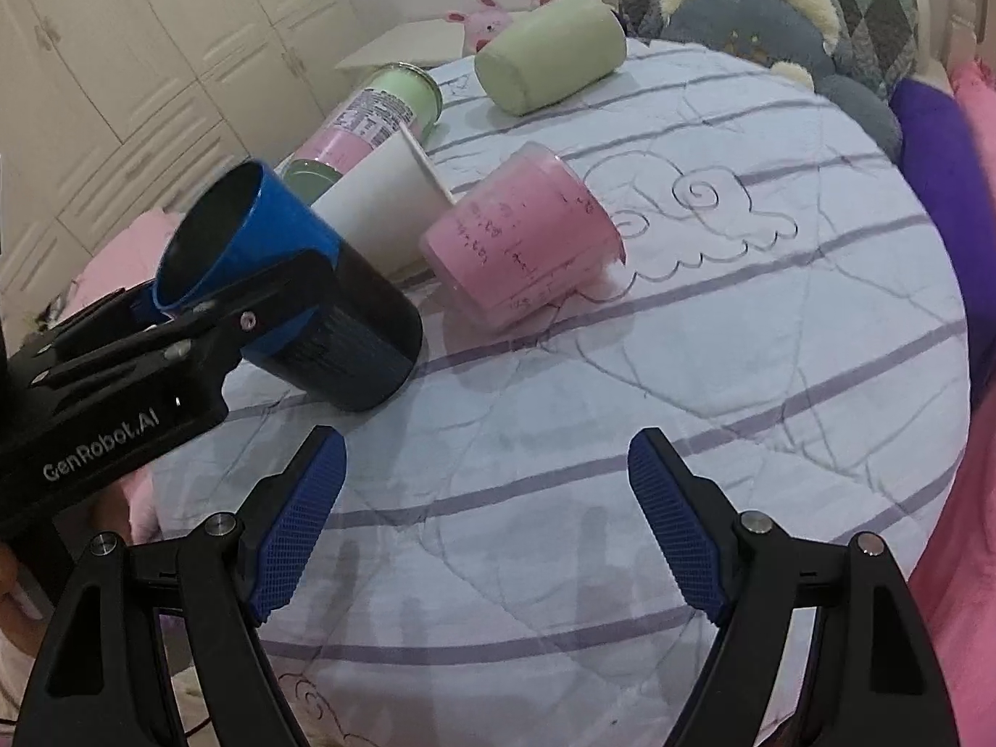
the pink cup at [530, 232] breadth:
3 in.
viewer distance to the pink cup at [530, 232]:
7 in.
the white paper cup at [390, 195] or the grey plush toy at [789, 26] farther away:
The grey plush toy.
